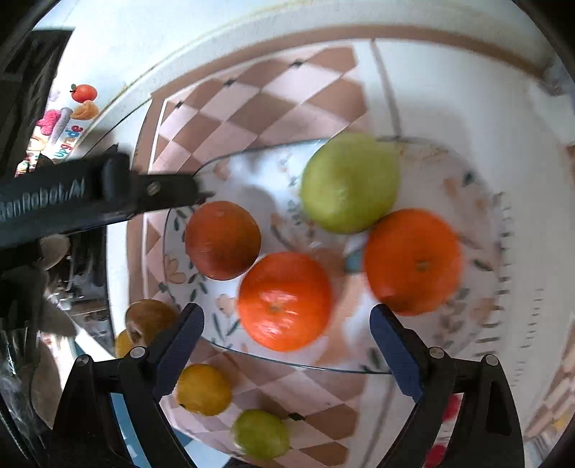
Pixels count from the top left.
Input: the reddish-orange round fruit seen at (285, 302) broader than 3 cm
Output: yep
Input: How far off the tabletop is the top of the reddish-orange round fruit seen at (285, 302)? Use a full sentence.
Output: The top of the reddish-orange round fruit seen at (285, 302) is 5.9 cm above the tabletop.
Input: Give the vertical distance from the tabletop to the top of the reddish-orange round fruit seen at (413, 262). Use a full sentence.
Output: The top of the reddish-orange round fruit seen at (413, 262) is 5.8 cm above the tabletop.
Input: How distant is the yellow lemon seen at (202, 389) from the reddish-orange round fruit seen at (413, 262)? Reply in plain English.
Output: Straight-line distance, the reddish-orange round fruit seen at (413, 262) to the yellow lemon seen at (202, 389): 19.7 cm.
